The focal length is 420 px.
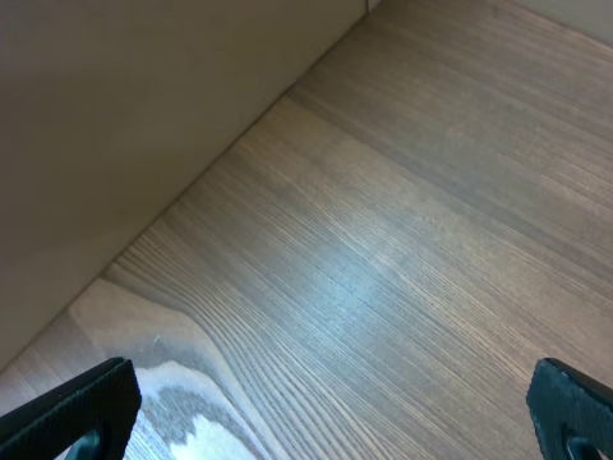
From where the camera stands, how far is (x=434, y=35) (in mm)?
534

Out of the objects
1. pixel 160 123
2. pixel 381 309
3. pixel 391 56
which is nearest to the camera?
pixel 381 309

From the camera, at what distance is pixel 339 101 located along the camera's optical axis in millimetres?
529

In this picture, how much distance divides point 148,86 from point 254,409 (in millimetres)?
333

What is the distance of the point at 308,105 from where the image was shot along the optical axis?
0.54 m

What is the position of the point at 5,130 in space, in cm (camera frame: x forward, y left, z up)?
(35.2, 24.2, 8.0)

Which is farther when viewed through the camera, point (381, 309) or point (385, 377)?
point (381, 309)

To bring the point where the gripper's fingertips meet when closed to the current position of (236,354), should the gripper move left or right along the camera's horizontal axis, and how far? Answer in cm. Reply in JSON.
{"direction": "left", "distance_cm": 7.7}

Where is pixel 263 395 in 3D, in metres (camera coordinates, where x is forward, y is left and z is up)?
(0.412, 0.041, -0.163)

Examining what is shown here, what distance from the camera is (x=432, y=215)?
0.44 m

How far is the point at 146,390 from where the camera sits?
0.45 meters

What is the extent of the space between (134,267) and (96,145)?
6.17 inches

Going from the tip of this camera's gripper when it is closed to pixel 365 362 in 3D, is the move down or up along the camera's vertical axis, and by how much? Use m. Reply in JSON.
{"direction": "down", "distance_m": 0.095}

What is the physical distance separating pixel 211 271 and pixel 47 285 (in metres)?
0.17

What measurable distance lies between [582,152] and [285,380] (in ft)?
1.29

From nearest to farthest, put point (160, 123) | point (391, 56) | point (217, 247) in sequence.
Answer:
point (160, 123) < point (217, 247) < point (391, 56)

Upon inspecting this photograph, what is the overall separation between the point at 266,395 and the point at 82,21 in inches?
14.38

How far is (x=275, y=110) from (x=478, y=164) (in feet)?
0.87

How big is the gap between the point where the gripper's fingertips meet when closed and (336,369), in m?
0.33

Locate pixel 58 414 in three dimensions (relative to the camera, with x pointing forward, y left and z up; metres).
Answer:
(0.072, 0.041, -0.031)

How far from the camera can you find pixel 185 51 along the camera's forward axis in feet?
1.39

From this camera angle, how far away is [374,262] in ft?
1.43

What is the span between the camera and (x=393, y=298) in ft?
1.36

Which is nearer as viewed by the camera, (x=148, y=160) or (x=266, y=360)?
(x=266, y=360)

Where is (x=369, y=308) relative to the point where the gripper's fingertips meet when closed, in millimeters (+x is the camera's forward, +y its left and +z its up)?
(323, -58, -46)

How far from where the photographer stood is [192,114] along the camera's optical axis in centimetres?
47.4
